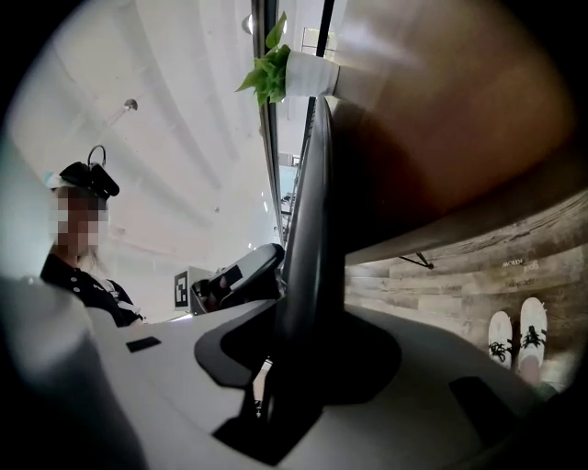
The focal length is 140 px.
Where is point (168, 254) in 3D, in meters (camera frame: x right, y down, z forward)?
(-2.962, 0.537, 2.502)

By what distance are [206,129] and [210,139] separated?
32.4cm

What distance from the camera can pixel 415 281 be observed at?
678mm

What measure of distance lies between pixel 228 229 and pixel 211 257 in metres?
1.063

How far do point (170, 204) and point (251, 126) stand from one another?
4.242 m

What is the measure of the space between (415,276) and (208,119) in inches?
198.11

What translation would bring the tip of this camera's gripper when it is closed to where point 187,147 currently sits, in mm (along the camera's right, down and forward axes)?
(-2625, -2082, 2418)

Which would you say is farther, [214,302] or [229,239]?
[229,239]

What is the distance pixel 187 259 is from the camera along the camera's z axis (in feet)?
10.242

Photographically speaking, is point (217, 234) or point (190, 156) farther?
point (217, 234)

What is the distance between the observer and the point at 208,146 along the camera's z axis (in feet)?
10.302

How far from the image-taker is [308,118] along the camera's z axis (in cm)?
56.9

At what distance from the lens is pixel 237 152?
4487 mm

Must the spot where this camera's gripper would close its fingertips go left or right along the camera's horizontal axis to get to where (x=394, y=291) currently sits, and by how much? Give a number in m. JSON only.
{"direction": "right", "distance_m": 0.719}

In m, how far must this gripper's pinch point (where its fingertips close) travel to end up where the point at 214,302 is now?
0.123

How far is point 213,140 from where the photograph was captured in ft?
10.676

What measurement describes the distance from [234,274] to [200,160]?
4.304 metres

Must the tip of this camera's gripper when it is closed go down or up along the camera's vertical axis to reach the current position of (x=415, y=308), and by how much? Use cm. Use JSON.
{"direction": "down", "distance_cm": 40.9}

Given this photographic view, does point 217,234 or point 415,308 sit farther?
point 217,234

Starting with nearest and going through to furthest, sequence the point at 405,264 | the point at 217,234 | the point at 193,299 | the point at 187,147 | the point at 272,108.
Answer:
the point at 193,299, the point at 272,108, the point at 405,264, the point at 187,147, the point at 217,234

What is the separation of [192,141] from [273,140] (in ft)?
11.579

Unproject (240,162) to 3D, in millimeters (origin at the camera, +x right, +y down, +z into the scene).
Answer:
(-2109, -2575, 4619)

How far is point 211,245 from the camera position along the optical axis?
12.630ft

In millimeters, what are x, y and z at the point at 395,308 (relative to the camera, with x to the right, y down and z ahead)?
(693, 548, 786)

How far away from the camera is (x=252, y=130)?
15.420ft

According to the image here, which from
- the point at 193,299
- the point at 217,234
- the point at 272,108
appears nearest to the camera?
the point at 193,299

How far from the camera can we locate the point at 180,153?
7.799ft
